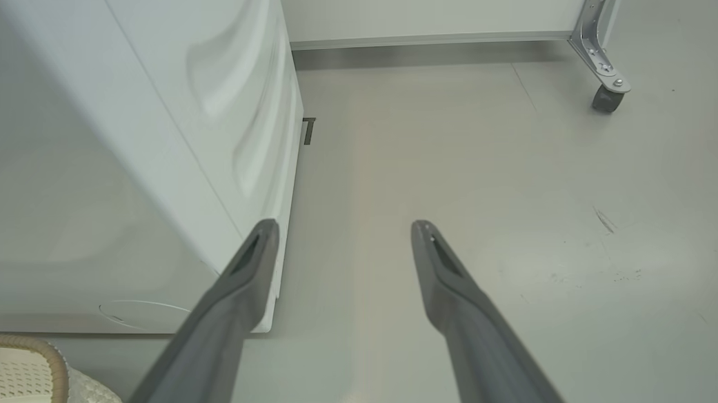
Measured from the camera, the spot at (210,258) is 24.0 cm away.
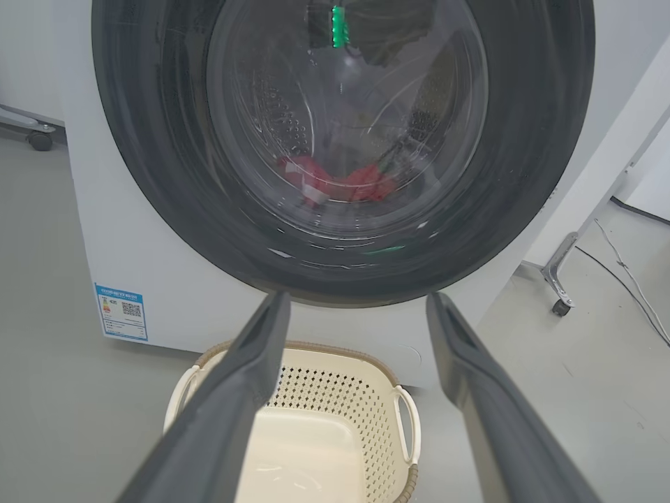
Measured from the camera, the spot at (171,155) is 35.7 cm away.
